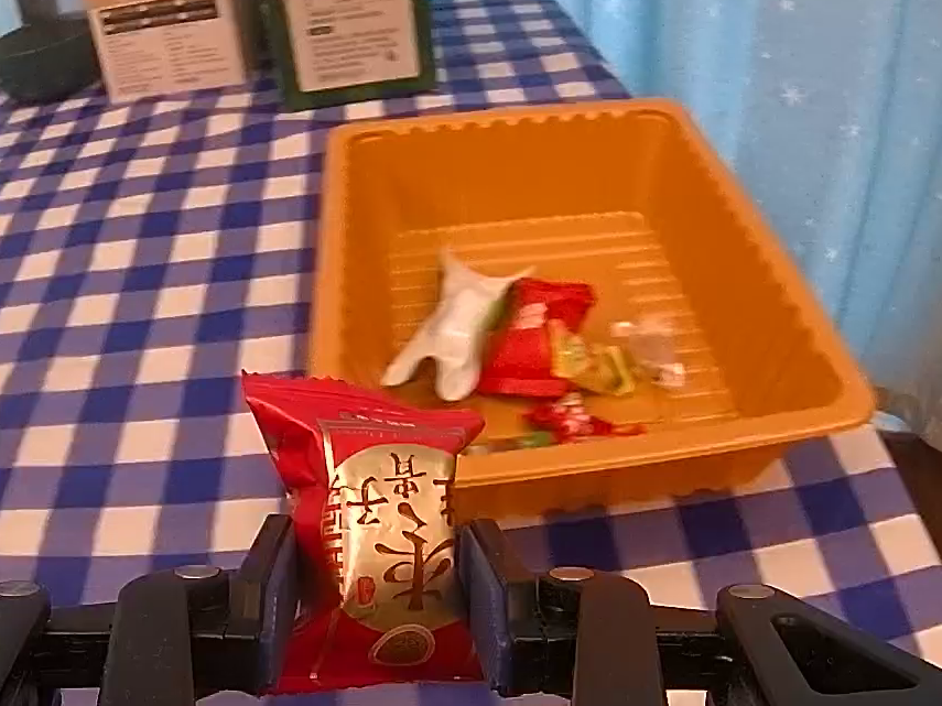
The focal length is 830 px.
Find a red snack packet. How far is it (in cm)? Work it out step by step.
Pixel: (367, 465)
Edges: (361, 389), (384, 682)
Apparent size = sqrt((384 - 361)**2 + (682 - 389)**2) = 294 px
Real size ~ 5.0 cm
Distance from the camera = focal length * real size / apparent size = 830 * 5.0 / 294 = 14.1 cm
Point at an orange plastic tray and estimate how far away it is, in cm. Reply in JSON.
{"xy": [617, 196], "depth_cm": 48.4}
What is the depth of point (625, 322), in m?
0.408
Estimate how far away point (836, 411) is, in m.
0.270
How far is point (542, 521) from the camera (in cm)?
33.2
